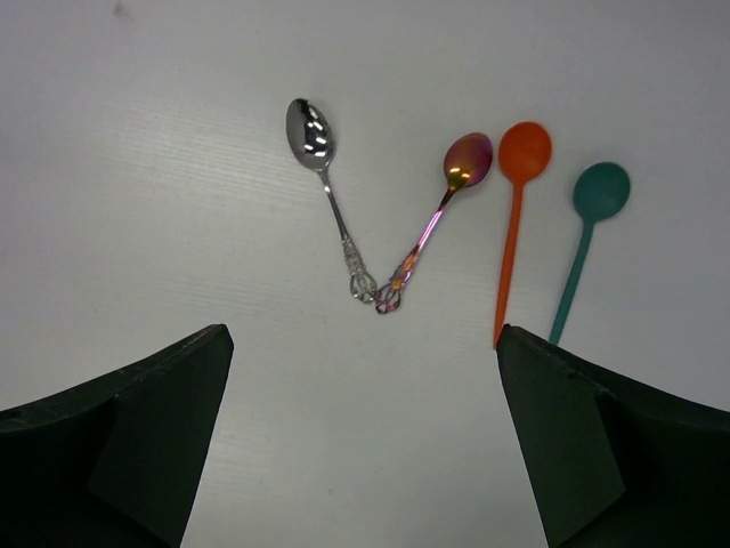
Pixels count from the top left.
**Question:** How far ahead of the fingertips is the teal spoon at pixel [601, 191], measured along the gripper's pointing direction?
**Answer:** 187 mm

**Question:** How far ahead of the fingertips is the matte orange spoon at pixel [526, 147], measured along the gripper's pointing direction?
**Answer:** 213 mm

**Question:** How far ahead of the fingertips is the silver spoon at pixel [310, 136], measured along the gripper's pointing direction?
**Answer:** 217 mm

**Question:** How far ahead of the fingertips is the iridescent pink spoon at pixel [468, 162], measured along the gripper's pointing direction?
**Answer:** 203 mm

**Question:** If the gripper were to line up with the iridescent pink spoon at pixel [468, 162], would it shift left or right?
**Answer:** Right

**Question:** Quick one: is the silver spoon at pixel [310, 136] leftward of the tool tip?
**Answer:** Yes

